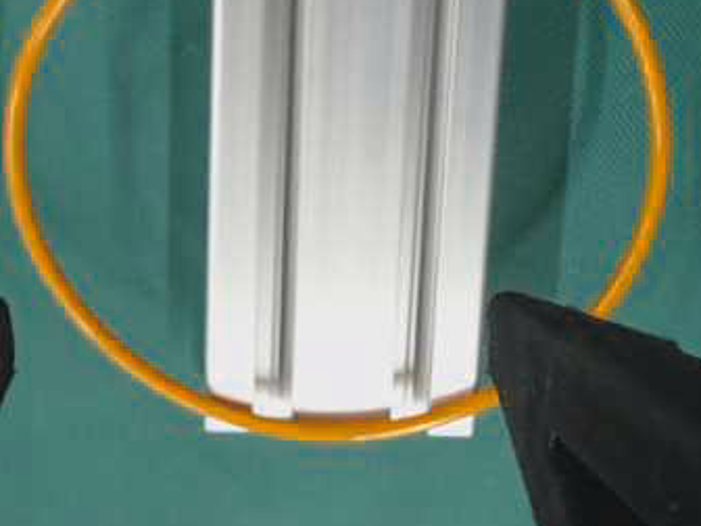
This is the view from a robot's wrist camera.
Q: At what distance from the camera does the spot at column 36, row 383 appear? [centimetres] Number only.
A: 34.2
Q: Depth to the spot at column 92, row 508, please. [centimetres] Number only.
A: 35.6
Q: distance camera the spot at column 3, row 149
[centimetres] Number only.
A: 31.7
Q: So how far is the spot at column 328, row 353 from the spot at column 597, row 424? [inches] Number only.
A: 7.7
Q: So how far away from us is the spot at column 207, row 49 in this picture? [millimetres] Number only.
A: 316
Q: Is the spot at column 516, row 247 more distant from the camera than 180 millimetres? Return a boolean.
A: true
